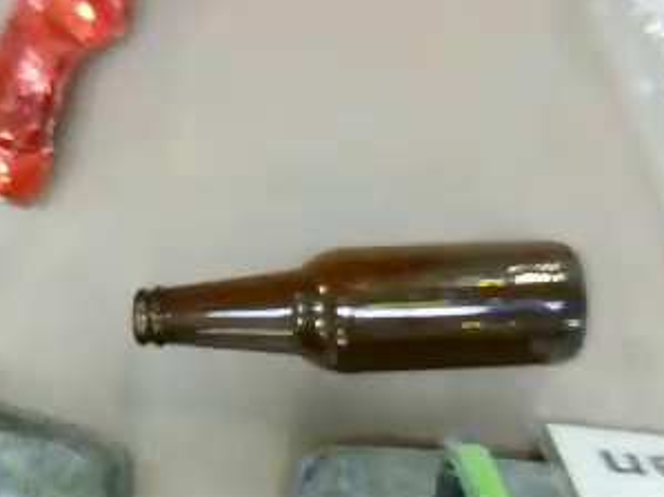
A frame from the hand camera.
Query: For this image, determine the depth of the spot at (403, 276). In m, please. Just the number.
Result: 0.330
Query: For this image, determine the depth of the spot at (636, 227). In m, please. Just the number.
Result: 0.380
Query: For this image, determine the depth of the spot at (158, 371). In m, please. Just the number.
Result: 0.369
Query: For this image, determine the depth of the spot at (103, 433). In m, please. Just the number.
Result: 0.366
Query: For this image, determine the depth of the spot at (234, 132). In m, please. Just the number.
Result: 0.376
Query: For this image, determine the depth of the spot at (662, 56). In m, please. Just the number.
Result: 0.385
